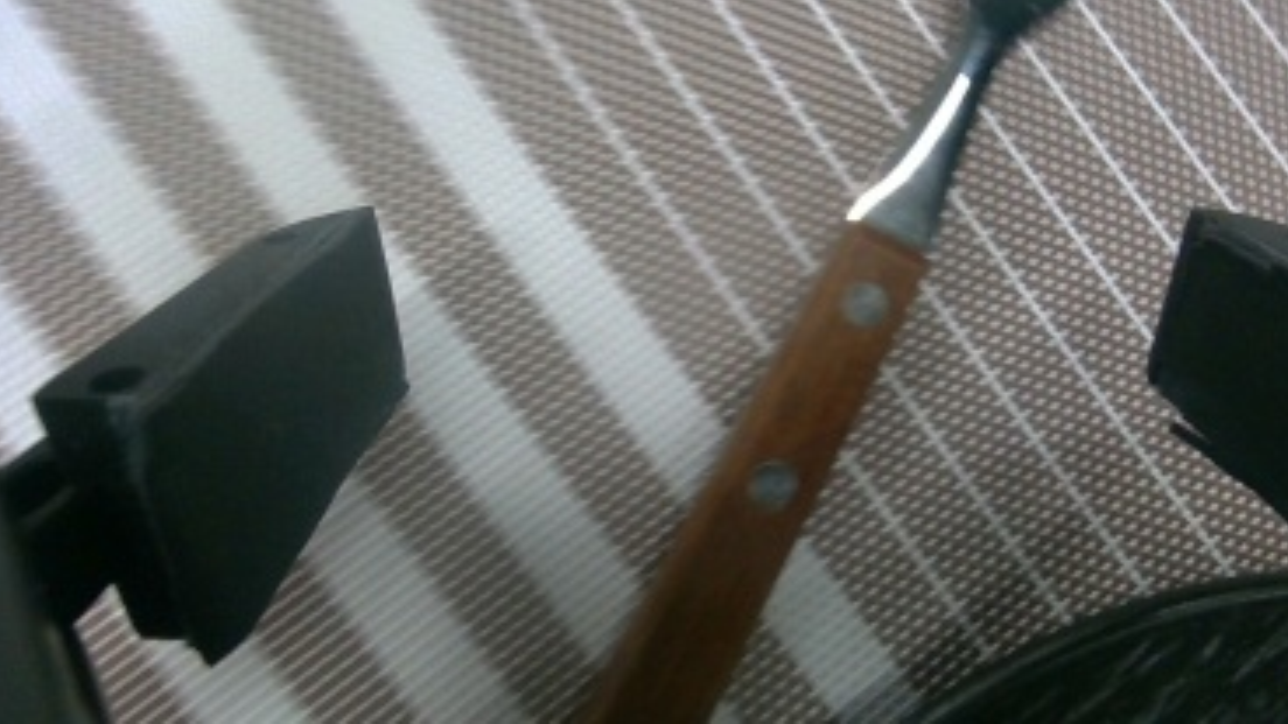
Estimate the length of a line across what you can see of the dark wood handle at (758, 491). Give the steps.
Real size ≈ 1.4 cm
Endpoints: (716, 469), (806, 517)
Size in the image = √((806 - 716)² + (517 - 469)²) = 102 px
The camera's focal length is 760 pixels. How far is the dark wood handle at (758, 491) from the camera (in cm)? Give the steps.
Depth = focal length · real size / size in the image = 760 · 1.4 / 102 = 10.4 cm
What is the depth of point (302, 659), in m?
0.102
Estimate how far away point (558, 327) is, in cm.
11.1
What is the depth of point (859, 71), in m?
0.119
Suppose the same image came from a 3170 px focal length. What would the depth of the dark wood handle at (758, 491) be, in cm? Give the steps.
Depth = focal length · real size / size in the image = 3170 · 1.4 / 102 = 43.5 cm
